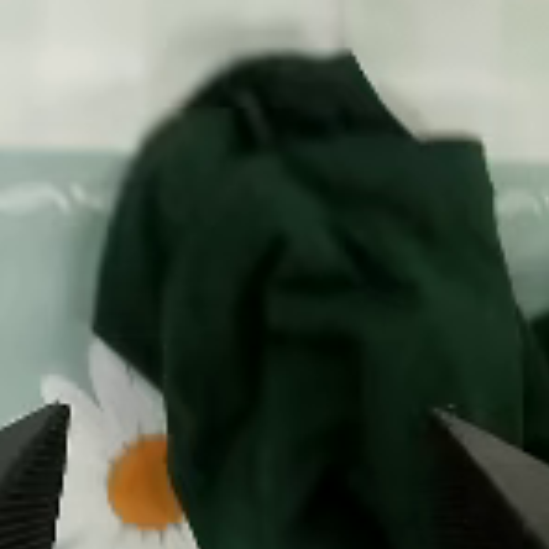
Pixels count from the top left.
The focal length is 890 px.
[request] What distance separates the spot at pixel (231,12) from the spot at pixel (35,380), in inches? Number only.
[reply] 6.3
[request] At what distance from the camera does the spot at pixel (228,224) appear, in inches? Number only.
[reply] 12.0
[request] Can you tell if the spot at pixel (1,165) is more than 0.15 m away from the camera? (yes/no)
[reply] yes
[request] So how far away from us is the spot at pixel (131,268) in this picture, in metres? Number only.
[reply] 0.330
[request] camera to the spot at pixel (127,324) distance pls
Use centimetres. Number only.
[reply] 33.3
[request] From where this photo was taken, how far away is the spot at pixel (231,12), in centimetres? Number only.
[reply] 35.2
